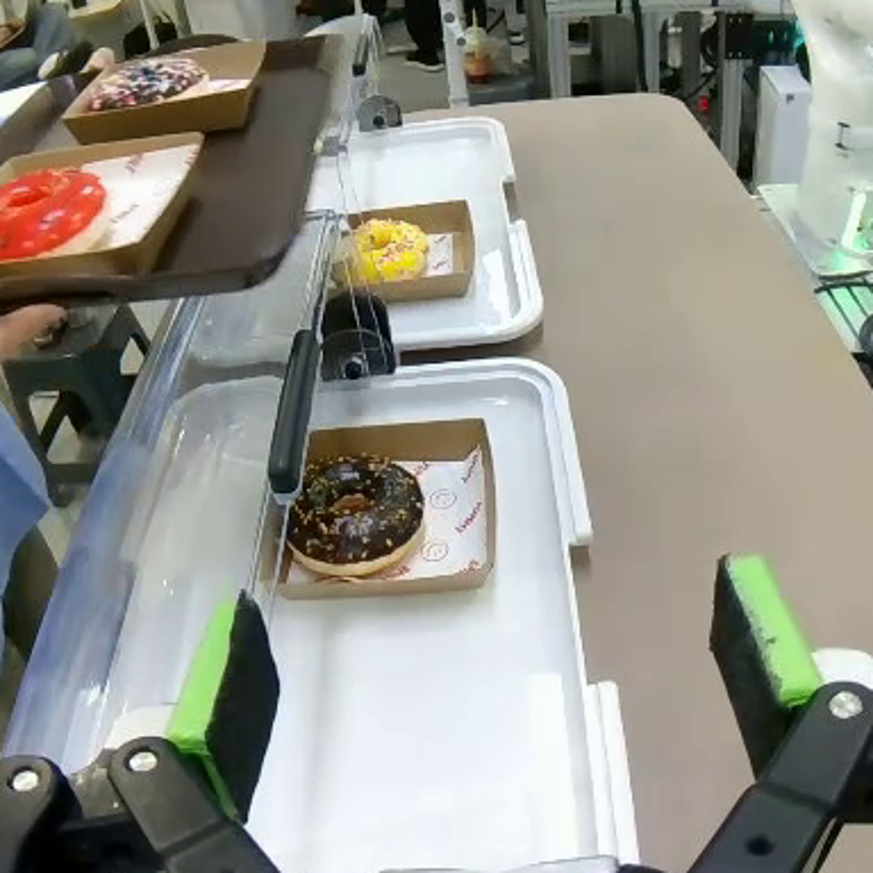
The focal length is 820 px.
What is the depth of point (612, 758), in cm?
37.0
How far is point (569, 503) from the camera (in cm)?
50.3
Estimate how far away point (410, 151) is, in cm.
98.0
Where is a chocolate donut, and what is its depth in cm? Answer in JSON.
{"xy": [358, 512], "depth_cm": 51.6}
